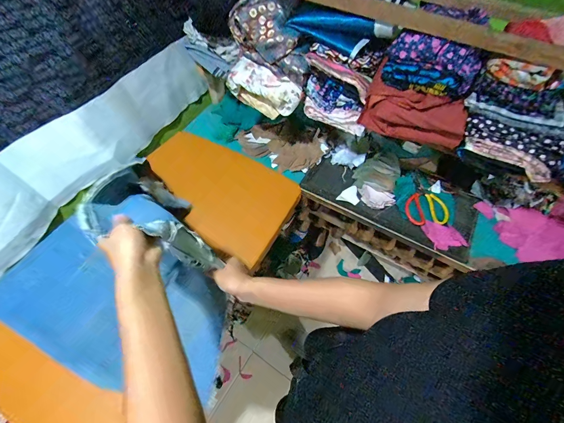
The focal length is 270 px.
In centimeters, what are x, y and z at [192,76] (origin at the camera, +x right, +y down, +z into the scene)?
(-35.0, -52.8, 107.8)

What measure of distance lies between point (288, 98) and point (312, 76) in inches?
3.15

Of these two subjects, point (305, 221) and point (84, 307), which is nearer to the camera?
point (84, 307)

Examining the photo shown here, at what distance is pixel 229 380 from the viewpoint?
113.7 centimetres

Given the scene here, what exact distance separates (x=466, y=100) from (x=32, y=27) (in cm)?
95.2

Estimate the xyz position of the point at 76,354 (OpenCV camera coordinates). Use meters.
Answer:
(-0.394, 0.276, 0.527)

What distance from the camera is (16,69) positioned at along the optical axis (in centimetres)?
61.8

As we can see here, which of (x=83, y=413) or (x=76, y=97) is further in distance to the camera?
(x=76, y=97)

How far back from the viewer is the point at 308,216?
136.4 cm

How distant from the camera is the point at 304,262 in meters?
1.44

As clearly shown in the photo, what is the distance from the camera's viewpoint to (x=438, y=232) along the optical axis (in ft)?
2.65

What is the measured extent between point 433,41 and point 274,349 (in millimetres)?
1212

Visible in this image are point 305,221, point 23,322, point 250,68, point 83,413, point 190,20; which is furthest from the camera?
point 305,221

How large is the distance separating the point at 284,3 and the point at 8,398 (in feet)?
3.18

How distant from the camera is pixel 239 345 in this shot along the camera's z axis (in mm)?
1212

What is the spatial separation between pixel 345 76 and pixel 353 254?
0.96 metres

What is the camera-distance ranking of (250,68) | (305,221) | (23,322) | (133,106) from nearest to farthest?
(23,322)
(250,68)
(133,106)
(305,221)

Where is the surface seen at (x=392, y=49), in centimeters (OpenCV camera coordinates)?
(23.0, -33.7, 57.0)

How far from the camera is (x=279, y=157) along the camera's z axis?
0.99 m

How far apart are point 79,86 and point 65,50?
84 mm

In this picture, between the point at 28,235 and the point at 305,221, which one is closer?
the point at 28,235

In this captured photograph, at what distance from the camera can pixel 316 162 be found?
960 mm

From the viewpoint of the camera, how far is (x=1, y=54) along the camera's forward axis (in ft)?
1.93
